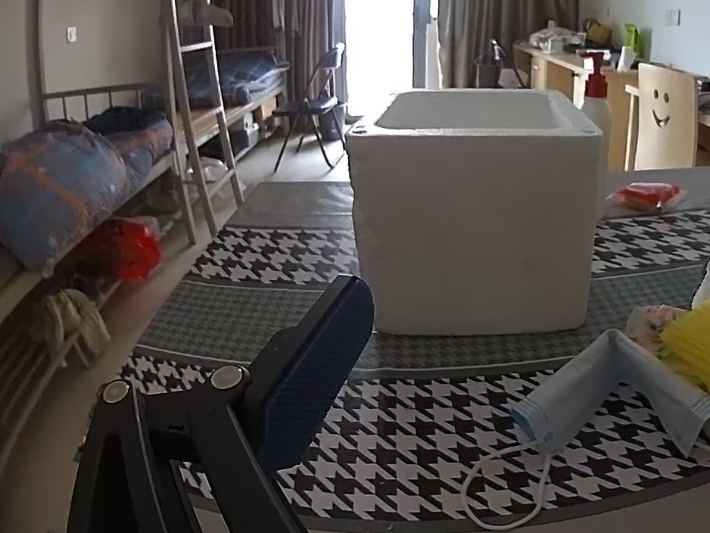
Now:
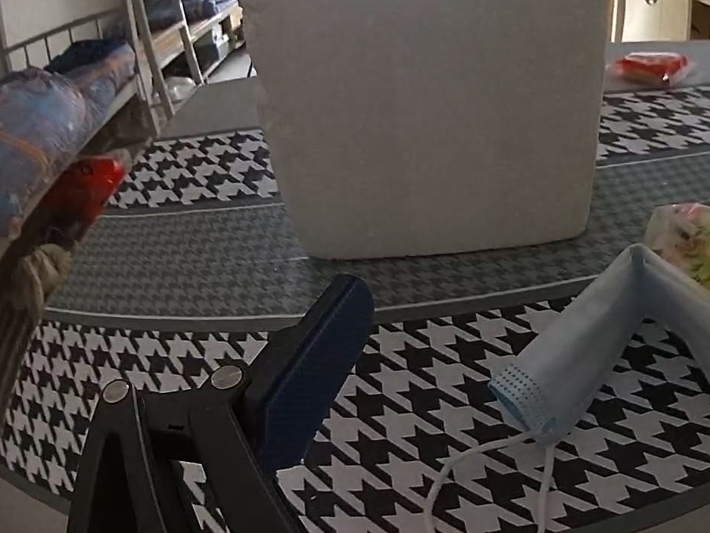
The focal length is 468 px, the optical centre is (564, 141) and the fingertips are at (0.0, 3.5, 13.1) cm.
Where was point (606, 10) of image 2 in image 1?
[608, 155]
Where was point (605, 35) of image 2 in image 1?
[610, 171]
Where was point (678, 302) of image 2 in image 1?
[642, 370]
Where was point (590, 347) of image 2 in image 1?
[577, 391]
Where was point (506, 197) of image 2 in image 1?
[525, 296]
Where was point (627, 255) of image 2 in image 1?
[605, 336]
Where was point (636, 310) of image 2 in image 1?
[612, 373]
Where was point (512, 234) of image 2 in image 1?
[528, 324]
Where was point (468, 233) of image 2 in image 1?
[498, 321]
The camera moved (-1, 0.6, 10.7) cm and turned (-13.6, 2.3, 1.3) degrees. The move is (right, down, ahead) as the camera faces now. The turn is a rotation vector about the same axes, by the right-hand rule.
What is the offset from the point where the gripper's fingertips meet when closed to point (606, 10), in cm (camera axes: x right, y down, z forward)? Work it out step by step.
Same point in image 1: (608, 155)
Lens distortion: too large to triangulate
Depth: about 20.5 cm
Right of the camera: about 1.9 cm
Down from the camera: about -5.9 cm
Offset = (right, down, depth) - fingertips = (1.9, -5.9, 20.5) - (0.0, 3.5, 13.1) = (1.9, -9.4, 7.4) cm
Would the fingertips close on that exact spot? no
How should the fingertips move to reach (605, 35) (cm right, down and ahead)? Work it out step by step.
Same point in image 1: (610, 171)
Lens distortion: too large to triangulate
Depth: about 21.1 cm
Right of the camera = (x - centre x) * depth / focal length = (605 - 564) * 21.1 / 468 = 1.8 cm
Down from the camera = (y - centre y) * depth / focal length = (35 - 141) * 21.1 / 468 = -4.8 cm
Offset = (right, down, depth) - fingertips = (1.8, -4.8, 21.1) - (0.0, 3.5, 13.1) = (1.8, -8.3, 8.0) cm
Would the fingertips close on that exact spot? no
